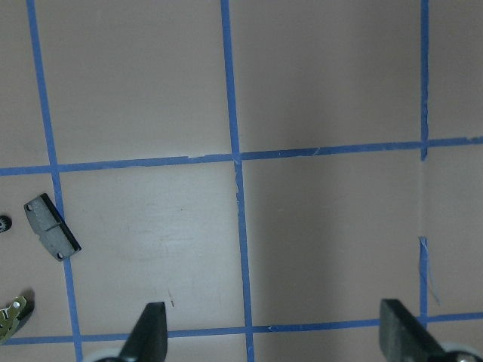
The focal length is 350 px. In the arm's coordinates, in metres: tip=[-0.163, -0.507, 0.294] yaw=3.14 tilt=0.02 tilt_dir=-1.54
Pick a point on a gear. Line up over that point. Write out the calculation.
Gear: pixel (5, 222)
Going straight down, the gripper lands at: (254, 204)
Gap right in the picture ≈ -0.330 m
Gap up in the picture ≈ -0.018 m
Picture right, in the arm's axes = (cos(yaw), sin(yaw)) = (cos(3.14), sin(3.14)) = (-1.000, 0.002)
Picture up, in the arm's axes = (-sin(yaw), cos(yaw)) = (-0.002, -1.000)
Move = gap right × picture right + gap up × picture up = -0.330 × (-1.000, 0.002) + (-0.018) × (-0.002, -1.000) = (0.330, 0.017) m
Target = tip + move = (-0.163, -0.507) + (0.330, 0.017) = (0.167, -0.490) m
Distance to move = √(0.330² + 0.017²) = 0.330 m
Lined up before the move (within 0.02 m)? 0.330 ≥ 0.02, so no
